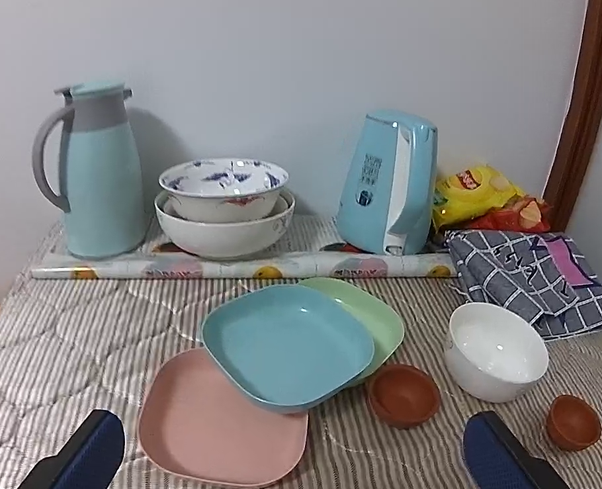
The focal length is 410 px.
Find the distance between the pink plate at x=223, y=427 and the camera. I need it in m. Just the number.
0.329
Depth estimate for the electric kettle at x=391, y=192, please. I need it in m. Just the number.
0.551
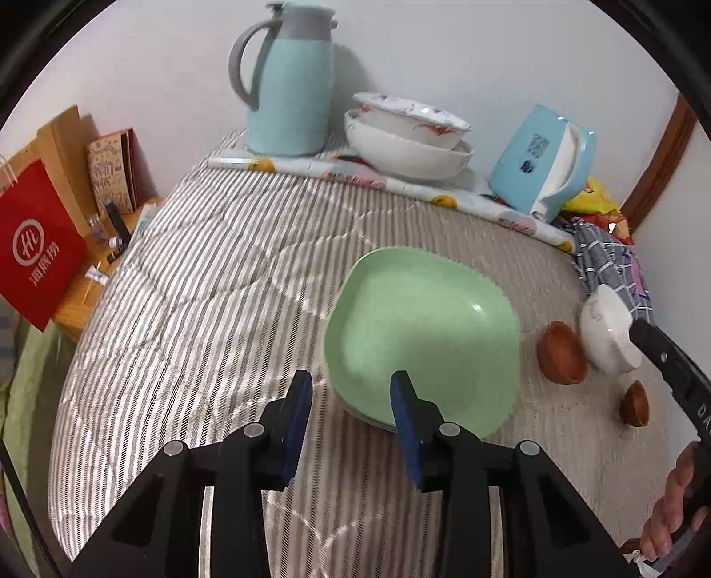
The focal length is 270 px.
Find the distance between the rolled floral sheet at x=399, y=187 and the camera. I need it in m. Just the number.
0.324
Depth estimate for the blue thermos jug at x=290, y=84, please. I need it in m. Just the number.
0.258
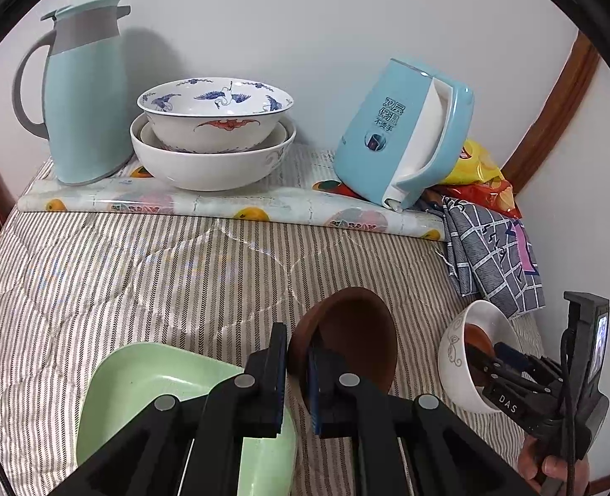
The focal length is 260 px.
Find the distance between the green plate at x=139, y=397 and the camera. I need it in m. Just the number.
0.131
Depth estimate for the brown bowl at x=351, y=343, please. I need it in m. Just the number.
0.133
